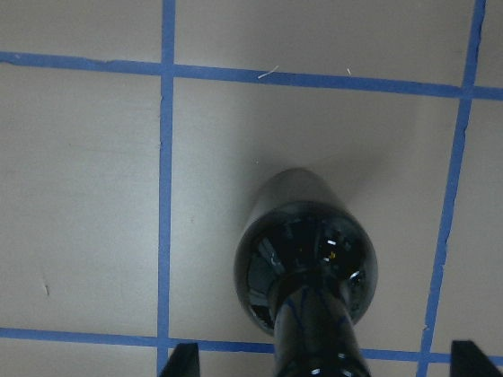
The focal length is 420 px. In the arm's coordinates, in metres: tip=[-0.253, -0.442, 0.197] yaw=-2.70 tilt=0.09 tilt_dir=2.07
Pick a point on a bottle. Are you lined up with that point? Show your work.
Bottle: at (306, 264)
Going straight down, the gripper lands at: (303, 224)
Gap right in the image ≈ -0.005 m
Gap up in the image ≈ 0.025 m, ignoring height (the point only appears below the landing spot because of the viewpoint)
Image right, in the arm's axes = (cos(yaw), sin(yaw)) = (cos(-2.70), sin(-2.70)) = (-0.904, -0.427)
Image up, in the arm's axes = (-sin(yaw), cos(yaw)) = (0.427, -0.904)
Move = gap right × image right + gap up × image up = -0.005 × (-0.904, -0.427) + 0.025 × (0.427, -0.904) = (0.015, -0.020) m
New position = tip + move = (-0.253, -0.442) + (0.015, -0.020) = (-0.238, -0.462) m
Distance to move = √(0.015² + (-0.020)²) = 0.025 m
Lined up (within 0.02 m)? 0.025 ≥ 0.02, so no
